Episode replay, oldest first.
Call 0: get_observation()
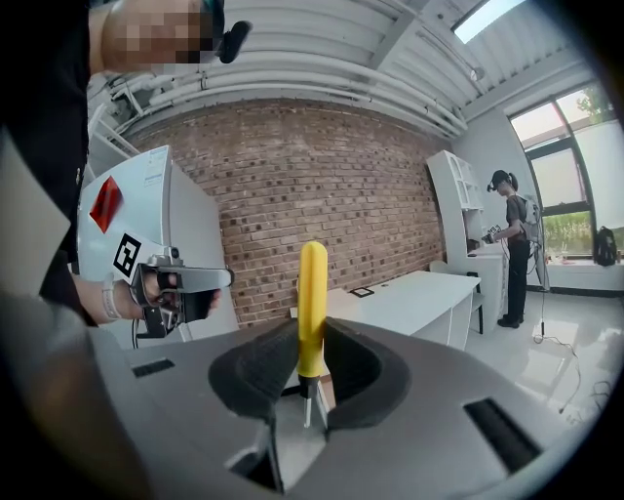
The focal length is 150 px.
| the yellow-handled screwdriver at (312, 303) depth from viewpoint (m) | 0.105 |
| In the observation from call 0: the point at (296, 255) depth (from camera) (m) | 1.020 |
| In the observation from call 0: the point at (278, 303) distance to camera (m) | 0.976 |
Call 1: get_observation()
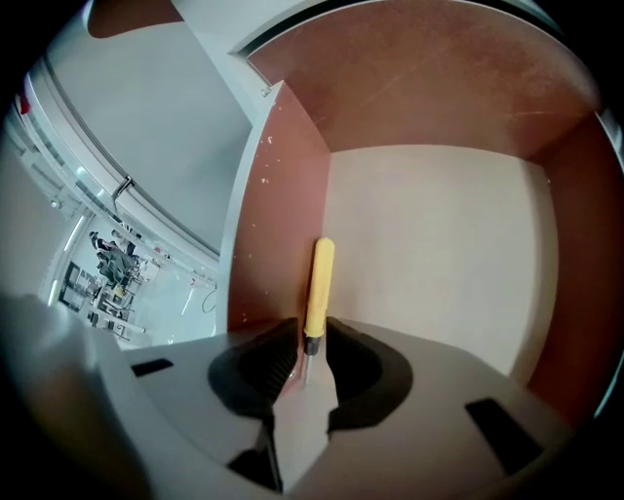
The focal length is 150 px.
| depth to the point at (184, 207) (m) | 0.323 |
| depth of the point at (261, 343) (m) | 0.067 |
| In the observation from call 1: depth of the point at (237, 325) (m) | 0.076 |
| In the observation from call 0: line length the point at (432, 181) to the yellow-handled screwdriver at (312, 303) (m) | 2.169 |
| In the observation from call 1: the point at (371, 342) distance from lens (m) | 0.070 |
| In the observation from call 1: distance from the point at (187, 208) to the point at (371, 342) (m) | 0.485 |
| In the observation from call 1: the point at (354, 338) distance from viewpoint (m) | 0.078 |
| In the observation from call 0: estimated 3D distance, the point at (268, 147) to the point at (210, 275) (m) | 1.172 |
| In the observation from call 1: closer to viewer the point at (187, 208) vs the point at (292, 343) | point at (292, 343) |
